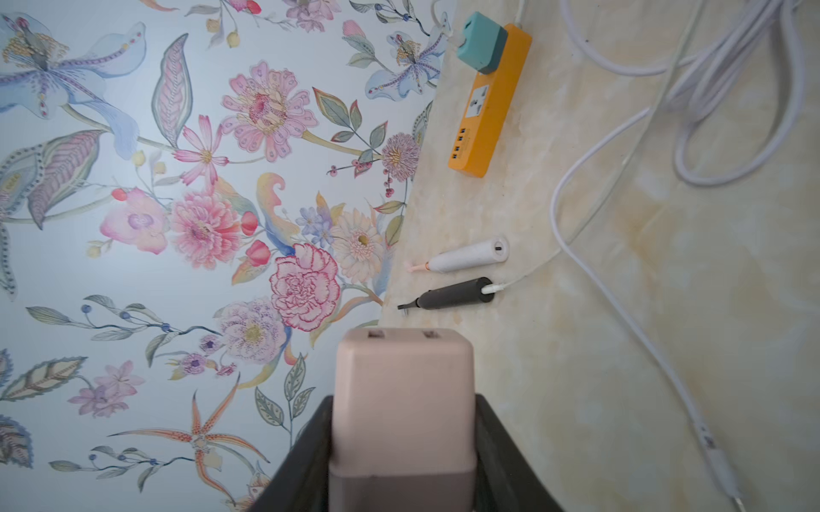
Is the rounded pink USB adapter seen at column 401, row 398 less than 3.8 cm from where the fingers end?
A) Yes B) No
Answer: A
